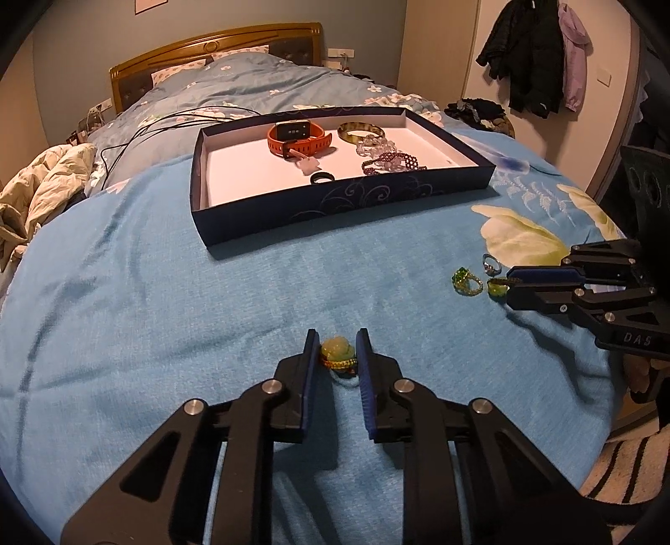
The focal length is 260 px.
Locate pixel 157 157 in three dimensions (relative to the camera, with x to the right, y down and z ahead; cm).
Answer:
(-34.8, -22.2, 37.5)

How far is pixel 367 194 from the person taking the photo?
0.195m

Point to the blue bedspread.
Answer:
(168, 294)

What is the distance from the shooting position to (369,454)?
0.094 metres

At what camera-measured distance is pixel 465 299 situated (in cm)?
15.3

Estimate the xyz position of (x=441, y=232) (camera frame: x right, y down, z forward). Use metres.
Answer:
(0.084, -0.031, 0.193)

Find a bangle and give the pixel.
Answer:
[361,130]

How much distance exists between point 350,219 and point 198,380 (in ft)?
0.500

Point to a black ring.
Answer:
(321,176)

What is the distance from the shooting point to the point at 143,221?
18.4cm

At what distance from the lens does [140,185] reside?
221mm

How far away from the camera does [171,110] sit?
60.0 centimetres

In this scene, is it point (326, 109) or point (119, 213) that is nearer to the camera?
point (119, 213)

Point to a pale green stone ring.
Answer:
(337, 354)

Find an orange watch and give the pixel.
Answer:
(298, 136)

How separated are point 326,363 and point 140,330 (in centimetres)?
11.6

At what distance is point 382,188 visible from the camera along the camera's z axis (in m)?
0.196

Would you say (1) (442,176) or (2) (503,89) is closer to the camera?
(1) (442,176)

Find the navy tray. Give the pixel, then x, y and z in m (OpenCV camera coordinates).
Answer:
(335, 206), at (-0.001, -0.050, 0.192)

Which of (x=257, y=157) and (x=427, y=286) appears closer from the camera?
(x=427, y=286)

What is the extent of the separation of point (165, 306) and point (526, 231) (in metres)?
0.313

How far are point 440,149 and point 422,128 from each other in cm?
4.7

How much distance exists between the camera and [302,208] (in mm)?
180
